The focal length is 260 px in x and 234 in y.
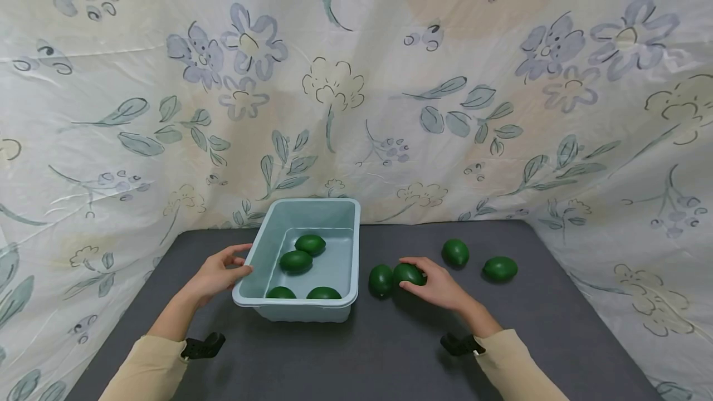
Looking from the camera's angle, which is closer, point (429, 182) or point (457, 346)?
point (457, 346)

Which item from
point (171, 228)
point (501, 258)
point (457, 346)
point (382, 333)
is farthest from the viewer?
point (171, 228)

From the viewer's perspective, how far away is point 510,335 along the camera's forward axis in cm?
39.6

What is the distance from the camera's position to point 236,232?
0.792m

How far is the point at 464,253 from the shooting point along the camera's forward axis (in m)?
0.618

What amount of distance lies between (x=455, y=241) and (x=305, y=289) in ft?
1.228

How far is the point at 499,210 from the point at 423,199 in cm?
22.1

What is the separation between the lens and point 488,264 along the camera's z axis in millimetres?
588

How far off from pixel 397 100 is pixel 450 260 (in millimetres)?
413

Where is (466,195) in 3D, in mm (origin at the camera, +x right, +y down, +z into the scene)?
(286, -14, 670)

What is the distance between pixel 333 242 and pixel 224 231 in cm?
34.6

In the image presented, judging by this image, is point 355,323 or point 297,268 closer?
point 355,323

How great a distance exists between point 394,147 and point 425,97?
0.400 feet

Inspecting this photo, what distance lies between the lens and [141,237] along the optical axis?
57.3cm

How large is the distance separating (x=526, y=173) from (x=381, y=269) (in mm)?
423

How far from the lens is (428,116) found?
1.683ft

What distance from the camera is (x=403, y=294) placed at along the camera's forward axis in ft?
1.902

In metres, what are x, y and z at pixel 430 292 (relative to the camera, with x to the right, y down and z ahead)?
(0.135, 0.180, 0.463)

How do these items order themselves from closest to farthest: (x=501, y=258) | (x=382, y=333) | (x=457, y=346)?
(x=457, y=346) → (x=382, y=333) → (x=501, y=258)

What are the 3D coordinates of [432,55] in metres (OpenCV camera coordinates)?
(0.129, -0.268, 0.435)

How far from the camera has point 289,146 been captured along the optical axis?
0.537m

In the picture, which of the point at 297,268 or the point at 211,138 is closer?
the point at 211,138

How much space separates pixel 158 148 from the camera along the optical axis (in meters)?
0.495
